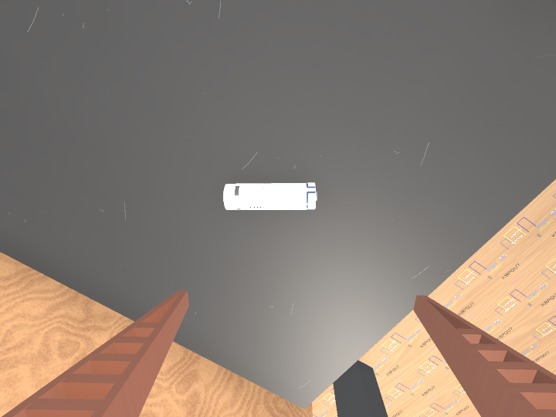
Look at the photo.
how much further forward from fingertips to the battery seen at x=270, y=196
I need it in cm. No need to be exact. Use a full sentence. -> To be level with the battery seen at x=270, y=196, the gripper must still advance 9cm.
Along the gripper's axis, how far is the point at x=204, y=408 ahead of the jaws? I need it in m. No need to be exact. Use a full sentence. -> Depth-wise, along the approach, the point at x=204, y=408 lies in front of the fingers by 0.08m.
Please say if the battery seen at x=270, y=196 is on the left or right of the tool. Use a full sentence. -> With the gripper as reference, the battery seen at x=270, y=196 sits to the left.
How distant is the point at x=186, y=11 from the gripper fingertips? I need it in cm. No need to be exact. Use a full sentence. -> From the end effector fingertips to the point at x=186, y=11 it is 20cm.
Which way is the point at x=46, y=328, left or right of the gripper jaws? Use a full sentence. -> Relative to my fingers, the point at x=46, y=328 is on my left.
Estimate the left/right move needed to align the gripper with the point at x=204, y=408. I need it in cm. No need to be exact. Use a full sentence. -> The sideways correction needed to align the end effector with the point at x=204, y=408 is 8cm to the left.
